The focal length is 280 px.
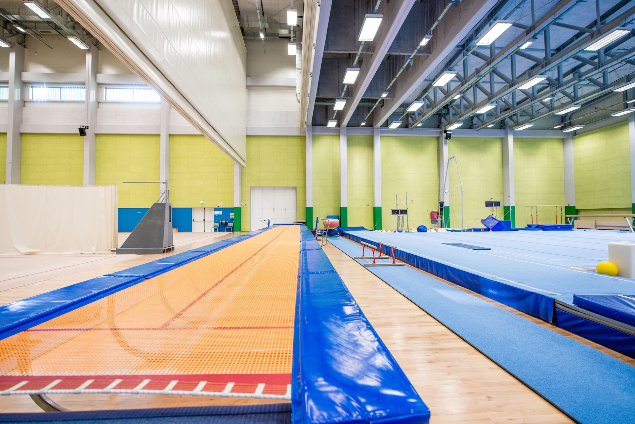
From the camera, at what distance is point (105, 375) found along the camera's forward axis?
123 cm

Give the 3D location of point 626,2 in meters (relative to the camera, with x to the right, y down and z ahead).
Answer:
(9.41, -6.40, 8.55)

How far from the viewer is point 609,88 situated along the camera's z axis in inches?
444

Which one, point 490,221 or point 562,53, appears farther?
point 490,221

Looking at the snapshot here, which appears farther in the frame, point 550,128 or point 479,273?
point 550,128

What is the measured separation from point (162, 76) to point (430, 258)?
657 centimetres

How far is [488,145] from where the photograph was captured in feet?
54.4

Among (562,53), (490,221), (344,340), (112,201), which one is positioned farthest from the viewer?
(490,221)

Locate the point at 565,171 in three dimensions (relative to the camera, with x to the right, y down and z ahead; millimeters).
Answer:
(14749, -2388, 16672)

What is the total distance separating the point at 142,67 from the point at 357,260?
5.71m

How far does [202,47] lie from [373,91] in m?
7.22

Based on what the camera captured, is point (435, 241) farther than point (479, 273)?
Yes

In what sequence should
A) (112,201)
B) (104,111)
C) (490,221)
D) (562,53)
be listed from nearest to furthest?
(112,201), (562,53), (490,221), (104,111)

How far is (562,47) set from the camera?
11.0m

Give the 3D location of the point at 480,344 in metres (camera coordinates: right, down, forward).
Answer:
(1.23, 1.00, 2.11)

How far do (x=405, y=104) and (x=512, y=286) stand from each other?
14413 millimetres

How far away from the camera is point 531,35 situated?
8336 millimetres

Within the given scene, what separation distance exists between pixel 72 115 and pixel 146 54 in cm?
1397

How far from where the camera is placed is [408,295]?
3508 mm

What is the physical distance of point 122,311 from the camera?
6.93 feet

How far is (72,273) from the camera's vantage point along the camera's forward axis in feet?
16.1

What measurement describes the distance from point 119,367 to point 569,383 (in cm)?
240

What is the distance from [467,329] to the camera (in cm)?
241
